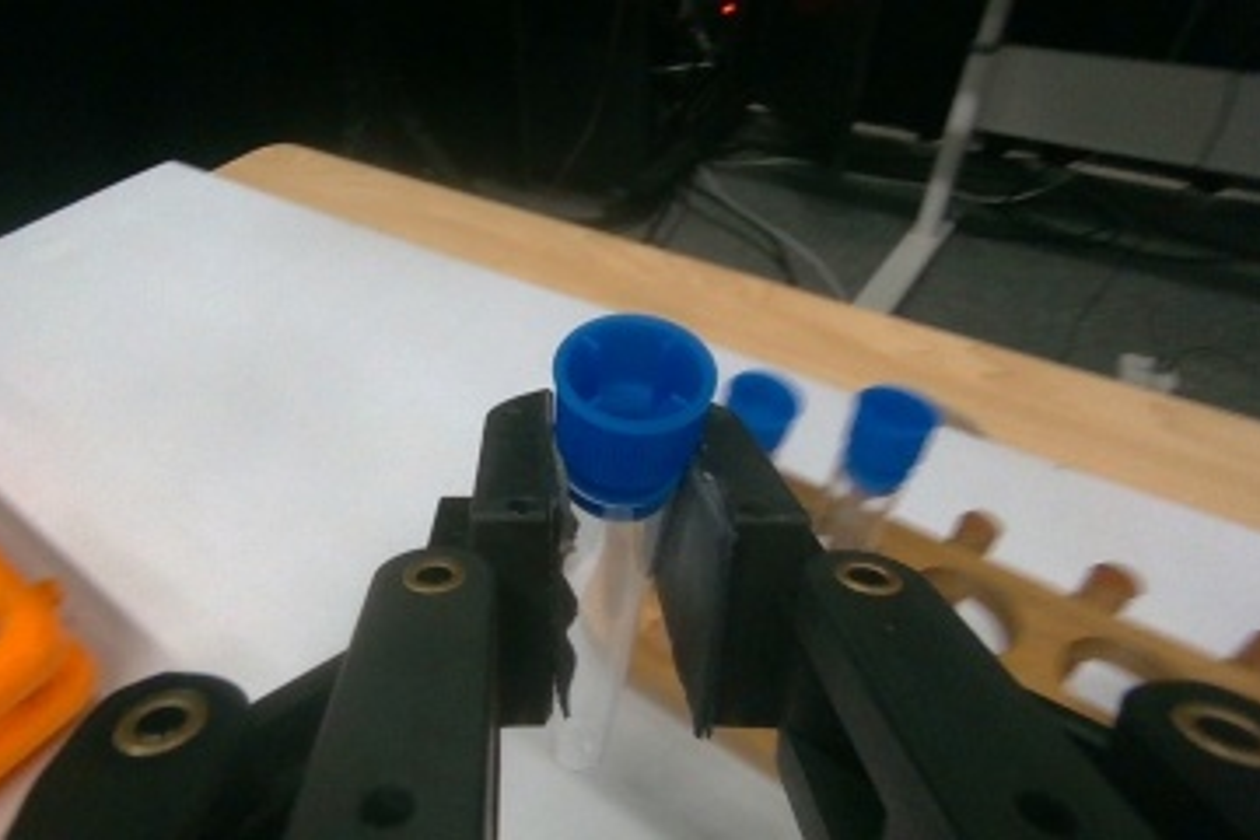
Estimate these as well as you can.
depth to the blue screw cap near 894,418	15 centimeters.
